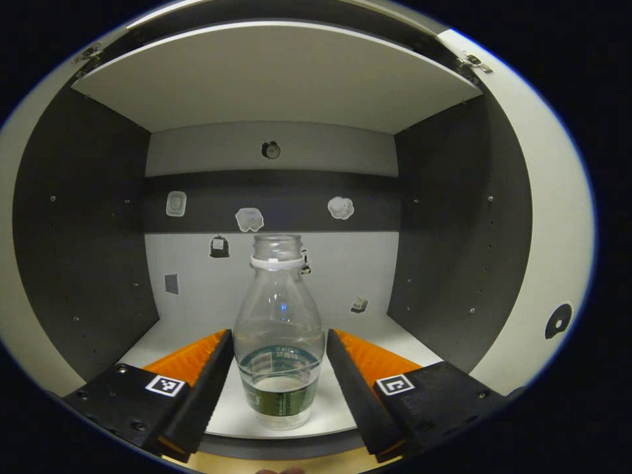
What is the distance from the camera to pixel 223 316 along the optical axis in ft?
1.091

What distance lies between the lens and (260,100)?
238mm

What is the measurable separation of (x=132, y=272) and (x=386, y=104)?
50.1cm

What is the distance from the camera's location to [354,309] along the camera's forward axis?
38.4 centimetres

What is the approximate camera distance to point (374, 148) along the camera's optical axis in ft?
1.170

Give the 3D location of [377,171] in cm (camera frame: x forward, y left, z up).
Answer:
(36.1, -11.7, 13.5)

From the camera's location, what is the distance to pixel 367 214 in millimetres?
362

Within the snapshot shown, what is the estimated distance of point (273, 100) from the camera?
0.243 meters

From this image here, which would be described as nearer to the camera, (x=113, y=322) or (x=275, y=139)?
(x=113, y=322)

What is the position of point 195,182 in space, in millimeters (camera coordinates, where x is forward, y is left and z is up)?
(297, 195, 105)

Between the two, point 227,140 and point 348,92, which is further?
point 227,140

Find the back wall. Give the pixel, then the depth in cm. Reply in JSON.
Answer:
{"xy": [347, 270], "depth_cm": 36.7}

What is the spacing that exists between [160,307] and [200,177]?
0.966 feet

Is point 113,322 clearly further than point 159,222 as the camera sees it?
No

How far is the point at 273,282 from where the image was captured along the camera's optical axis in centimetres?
11.4

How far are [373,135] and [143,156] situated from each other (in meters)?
0.433

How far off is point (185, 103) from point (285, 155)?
0.191 metres

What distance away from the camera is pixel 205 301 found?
1.061 feet

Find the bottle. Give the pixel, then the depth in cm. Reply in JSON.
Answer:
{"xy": [278, 332], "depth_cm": 10.9}
